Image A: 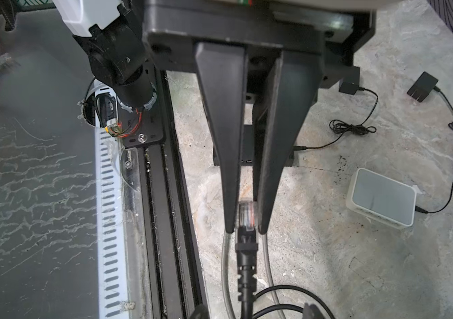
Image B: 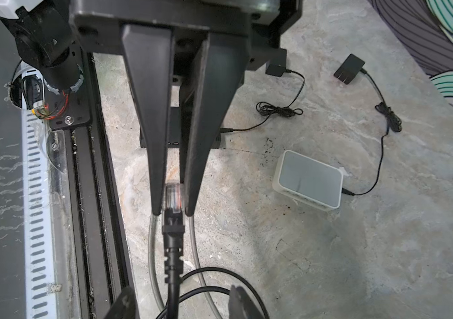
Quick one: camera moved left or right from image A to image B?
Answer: Right
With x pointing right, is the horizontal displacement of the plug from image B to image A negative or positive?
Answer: Positive
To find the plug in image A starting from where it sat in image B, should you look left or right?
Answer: Right
